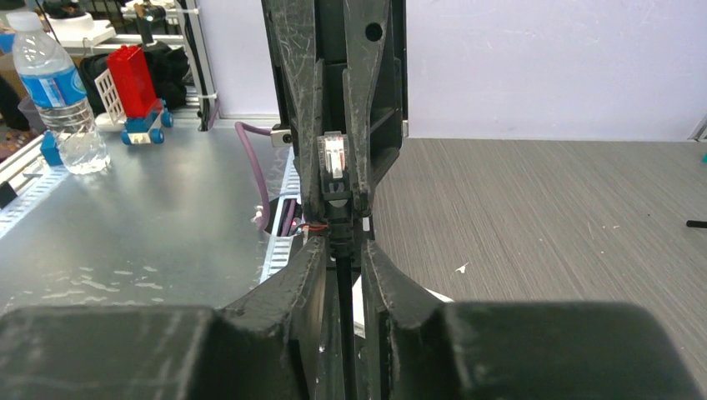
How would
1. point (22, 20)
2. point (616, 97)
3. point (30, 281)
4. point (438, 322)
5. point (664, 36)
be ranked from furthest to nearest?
point (616, 97), point (664, 36), point (22, 20), point (30, 281), point (438, 322)

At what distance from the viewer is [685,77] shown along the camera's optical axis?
27.05 inches

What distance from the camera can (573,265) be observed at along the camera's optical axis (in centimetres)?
43.3

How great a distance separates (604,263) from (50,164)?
813 mm

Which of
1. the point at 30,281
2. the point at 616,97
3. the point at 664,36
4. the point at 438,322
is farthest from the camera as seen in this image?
the point at 616,97

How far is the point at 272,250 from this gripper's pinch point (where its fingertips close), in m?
0.308

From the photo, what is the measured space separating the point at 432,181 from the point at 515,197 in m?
0.125

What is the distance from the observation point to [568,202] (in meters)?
0.530

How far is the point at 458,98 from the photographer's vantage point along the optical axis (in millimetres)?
707

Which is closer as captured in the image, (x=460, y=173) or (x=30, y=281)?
(x=30, y=281)

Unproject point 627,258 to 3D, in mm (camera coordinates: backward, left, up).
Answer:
(-443, -346, -67)

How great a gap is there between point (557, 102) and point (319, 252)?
29.87 inches

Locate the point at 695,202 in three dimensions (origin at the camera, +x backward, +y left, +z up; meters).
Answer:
(-0.535, -0.520, 0.004)

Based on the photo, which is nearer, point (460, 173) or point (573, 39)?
point (460, 173)

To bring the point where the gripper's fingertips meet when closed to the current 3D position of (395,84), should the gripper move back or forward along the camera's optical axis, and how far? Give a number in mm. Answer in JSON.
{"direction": "forward", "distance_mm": 34}

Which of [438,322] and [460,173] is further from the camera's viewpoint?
[460,173]

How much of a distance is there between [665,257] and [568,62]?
0.400 meters

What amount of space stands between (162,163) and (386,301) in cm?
60.3

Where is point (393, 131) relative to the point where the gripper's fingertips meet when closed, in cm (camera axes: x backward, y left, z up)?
(-4.3, -2.6, 5.7)

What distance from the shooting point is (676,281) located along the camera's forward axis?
1.363 feet

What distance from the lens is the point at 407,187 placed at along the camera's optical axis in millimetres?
551

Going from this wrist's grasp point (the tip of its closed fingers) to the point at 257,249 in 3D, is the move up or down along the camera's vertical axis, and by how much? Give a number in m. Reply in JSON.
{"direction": "down", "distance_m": 0.037}

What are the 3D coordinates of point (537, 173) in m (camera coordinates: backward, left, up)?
(-0.591, -0.310, 0.051)

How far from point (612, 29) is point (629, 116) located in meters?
0.198

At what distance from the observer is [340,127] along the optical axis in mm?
154

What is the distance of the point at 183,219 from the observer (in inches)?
19.01

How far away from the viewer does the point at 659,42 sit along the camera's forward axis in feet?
2.125
